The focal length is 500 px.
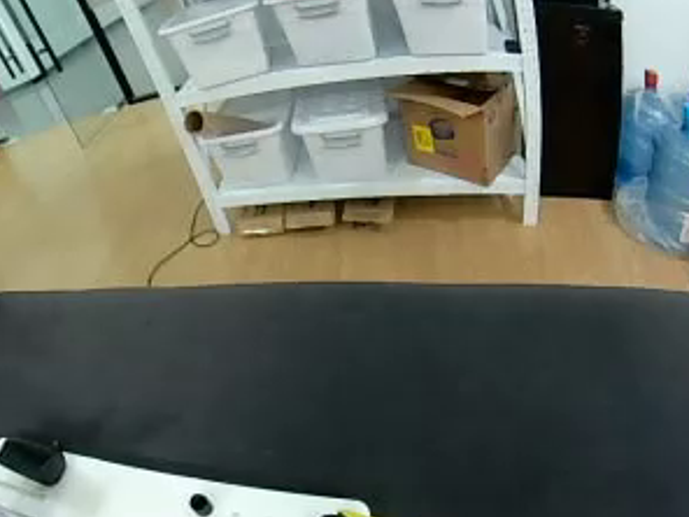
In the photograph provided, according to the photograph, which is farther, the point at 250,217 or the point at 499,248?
the point at 250,217

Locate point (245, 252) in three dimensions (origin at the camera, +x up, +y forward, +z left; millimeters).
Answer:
(21, 1759, 355)

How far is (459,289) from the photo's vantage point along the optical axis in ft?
1.262

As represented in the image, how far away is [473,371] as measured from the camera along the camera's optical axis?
1.061 ft

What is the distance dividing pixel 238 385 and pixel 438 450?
14.9 centimetres

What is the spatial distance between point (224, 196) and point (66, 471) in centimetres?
155.6

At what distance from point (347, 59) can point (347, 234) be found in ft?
2.038

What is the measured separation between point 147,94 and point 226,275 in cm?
248.9

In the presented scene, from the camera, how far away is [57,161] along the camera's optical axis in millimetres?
2858

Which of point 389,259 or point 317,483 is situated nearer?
point 317,483

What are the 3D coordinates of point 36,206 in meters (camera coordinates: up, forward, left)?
(0.361, 2.414, 1.714)

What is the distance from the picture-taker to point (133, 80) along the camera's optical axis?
339.6 centimetres

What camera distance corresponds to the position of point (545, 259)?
1540 mm

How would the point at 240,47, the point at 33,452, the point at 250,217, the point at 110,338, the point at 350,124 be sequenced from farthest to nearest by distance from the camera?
1. the point at 250,217
2. the point at 350,124
3. the point at 240,47
4. the point at 110,338
5. the point at 33,452

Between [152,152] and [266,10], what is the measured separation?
4.815ft

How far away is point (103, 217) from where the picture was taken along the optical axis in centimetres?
213.9

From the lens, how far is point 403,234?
1.715m

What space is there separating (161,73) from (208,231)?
0.685 metres

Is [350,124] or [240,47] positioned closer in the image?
[240,47]

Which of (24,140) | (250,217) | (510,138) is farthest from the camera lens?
(24,140)

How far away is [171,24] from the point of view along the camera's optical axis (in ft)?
4.382

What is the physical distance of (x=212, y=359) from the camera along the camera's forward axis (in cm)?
36.0

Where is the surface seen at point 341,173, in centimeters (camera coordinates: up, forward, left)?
(28.6, 167.2, 0.2)
